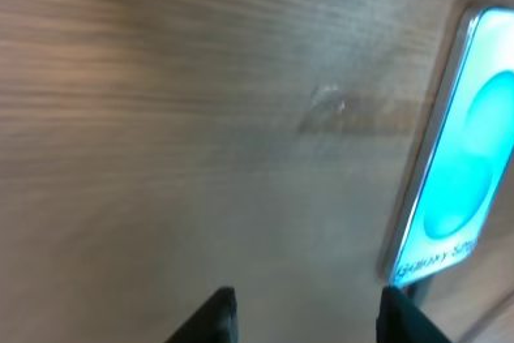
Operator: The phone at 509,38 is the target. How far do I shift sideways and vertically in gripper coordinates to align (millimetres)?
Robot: right: 85 millimetres; up: 39 millimetres
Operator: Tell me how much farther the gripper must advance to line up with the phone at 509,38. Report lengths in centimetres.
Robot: 11.4 centimetres
